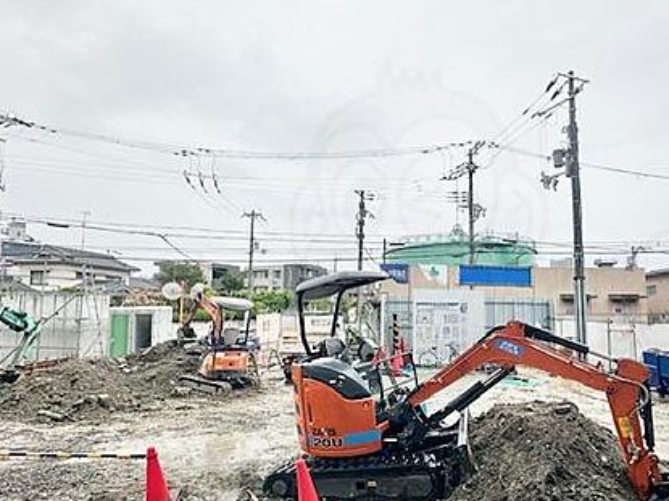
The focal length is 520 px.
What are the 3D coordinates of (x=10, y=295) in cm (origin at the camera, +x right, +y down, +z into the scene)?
(-745, 109, 1286)

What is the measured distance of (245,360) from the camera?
30.8 feet

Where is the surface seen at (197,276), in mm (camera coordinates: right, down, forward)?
(-6810, 1366, 27010)

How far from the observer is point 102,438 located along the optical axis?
595 cm

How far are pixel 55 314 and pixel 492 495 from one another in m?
12.7

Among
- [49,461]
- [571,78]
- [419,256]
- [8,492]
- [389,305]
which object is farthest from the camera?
[419,256]

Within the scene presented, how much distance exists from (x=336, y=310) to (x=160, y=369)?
6729 mm

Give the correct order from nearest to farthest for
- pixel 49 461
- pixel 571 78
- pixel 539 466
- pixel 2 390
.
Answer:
1. pixel 539 466
2. pixel 49 461
3. pixel 2 390
4. pixel 571 78

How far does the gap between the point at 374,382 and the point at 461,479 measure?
907mm

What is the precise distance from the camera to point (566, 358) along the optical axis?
291 centimetres

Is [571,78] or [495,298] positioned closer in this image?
[571,78]

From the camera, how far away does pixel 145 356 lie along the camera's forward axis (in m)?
11.0

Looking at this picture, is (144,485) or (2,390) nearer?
(144,485)

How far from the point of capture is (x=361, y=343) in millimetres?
4075

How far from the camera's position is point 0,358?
12.5m

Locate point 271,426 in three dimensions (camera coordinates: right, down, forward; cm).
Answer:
(-74, 215, 631)

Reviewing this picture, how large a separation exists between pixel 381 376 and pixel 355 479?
89 centimetres

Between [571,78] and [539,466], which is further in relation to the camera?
[571,78]

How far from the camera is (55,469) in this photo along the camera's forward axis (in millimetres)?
4617

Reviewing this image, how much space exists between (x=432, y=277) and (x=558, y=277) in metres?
12.0

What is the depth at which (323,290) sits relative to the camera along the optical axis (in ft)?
12.0

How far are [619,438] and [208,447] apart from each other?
13.2ft

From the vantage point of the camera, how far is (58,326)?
13197 mm
